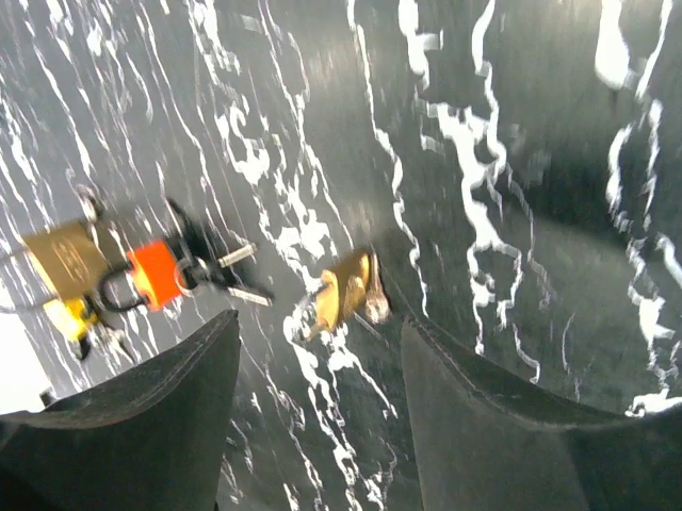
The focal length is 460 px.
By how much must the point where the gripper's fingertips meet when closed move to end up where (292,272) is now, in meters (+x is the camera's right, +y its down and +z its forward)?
(-0.017, -0.009, 0.134)

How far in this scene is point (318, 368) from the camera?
0.30 meters

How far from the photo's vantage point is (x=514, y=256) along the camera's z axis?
20.0cm

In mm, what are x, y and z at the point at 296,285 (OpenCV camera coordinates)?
(-27, 19, 285)

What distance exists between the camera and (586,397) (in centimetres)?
20.6

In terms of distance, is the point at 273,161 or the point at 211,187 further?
the point at 211,187

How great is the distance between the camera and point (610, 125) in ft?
0.53

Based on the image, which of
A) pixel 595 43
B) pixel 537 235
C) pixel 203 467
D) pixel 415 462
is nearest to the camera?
pixel 203 467

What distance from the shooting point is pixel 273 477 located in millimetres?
399

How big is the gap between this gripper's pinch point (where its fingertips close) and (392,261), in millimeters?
98

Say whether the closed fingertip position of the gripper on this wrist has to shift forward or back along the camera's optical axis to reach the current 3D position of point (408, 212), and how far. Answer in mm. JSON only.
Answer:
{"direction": "forward", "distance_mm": 72}

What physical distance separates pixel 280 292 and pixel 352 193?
0.307 feet

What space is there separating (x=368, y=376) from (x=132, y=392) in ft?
0.70

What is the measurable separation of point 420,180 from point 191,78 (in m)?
0.15

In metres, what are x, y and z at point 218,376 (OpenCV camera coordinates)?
(-0.032, 0.031, 0.119)

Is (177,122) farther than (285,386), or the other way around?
(285,386)

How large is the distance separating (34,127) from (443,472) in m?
0.45

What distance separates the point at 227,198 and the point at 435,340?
20.5 centimetres

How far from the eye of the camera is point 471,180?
19.8 cm

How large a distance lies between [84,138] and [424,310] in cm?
30.0

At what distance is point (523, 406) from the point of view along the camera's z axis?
76 millimetres

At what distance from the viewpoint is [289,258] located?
27.9cm

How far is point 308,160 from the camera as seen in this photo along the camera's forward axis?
0.794 ft

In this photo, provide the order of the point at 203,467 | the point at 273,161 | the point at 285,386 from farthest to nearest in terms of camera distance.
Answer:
the point at 285,386, the point at 273,161, the point at 203,467

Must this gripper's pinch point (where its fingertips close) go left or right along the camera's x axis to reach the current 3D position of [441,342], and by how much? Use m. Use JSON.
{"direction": "right", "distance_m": 0.039}

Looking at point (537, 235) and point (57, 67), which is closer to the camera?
point (537, 235)

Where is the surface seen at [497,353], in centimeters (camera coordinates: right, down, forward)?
(7.5, 4.7, 22.3)
